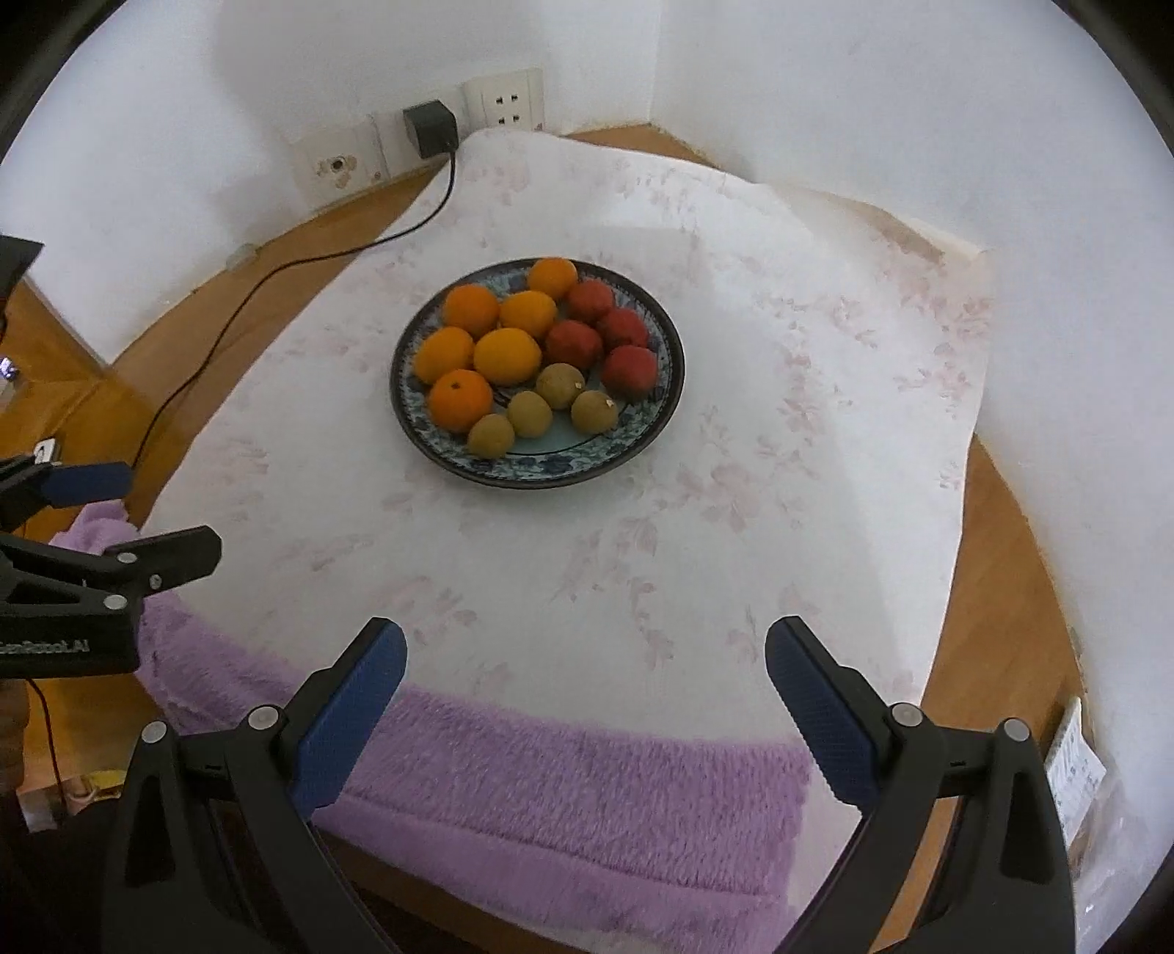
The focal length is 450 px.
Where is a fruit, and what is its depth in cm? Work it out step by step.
Position in the image: (507, 356)
Endpoints: (473, 357), (541, 357)
Size in pixels = 541 - 473 = 68 px
True size: about 3.8 cm
Depth = focal length * true size / size in pixels = 450 * 3.8 / 68 = 25.1 cm
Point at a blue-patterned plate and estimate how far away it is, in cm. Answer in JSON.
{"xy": [560, 459], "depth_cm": 24.2}
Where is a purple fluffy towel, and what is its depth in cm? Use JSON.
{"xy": [666, 842], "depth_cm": 16.8}
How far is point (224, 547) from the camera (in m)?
0.221
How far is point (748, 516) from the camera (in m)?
0.241
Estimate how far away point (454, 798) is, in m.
0.175
